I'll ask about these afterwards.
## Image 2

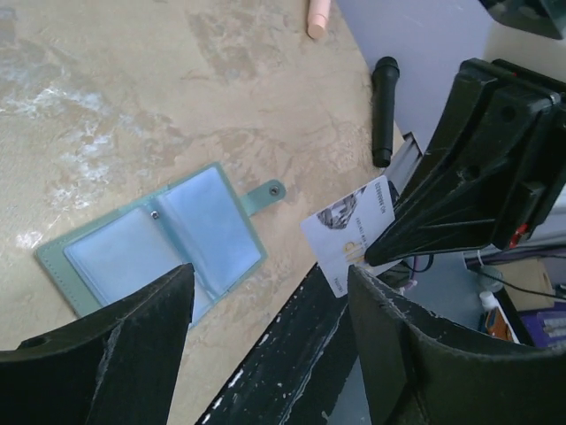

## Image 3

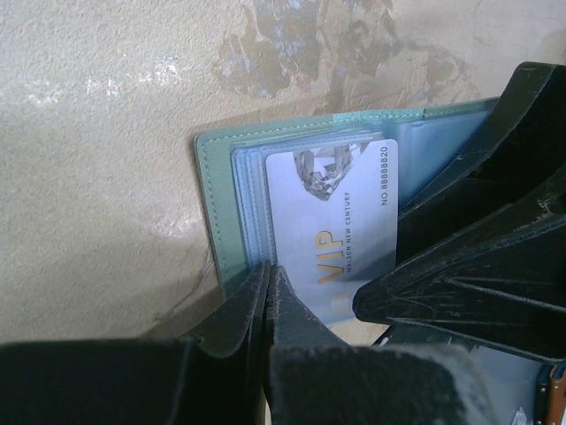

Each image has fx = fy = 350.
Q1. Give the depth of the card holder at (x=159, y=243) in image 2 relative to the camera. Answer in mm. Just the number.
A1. 257

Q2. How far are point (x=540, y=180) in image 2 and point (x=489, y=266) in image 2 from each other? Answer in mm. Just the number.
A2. 629

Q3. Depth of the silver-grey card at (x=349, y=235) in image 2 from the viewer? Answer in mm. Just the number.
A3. 200

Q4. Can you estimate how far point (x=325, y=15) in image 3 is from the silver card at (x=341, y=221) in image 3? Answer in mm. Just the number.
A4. 98

